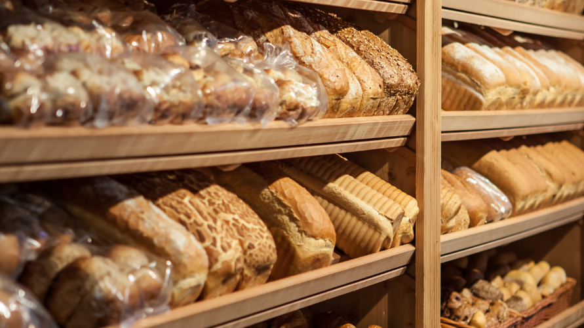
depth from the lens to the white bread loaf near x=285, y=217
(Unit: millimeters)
1173 millimeters, roughly.
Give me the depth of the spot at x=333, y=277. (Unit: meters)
About 1.179 meters.
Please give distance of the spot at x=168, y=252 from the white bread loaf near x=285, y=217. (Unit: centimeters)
roughly 25.8 centimeters
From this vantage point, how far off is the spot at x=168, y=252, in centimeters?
Around 97.7 centimeters.
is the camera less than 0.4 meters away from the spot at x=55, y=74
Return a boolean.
false
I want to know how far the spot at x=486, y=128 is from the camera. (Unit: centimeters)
Roughly 154.6 centimeters from the viewpoint.
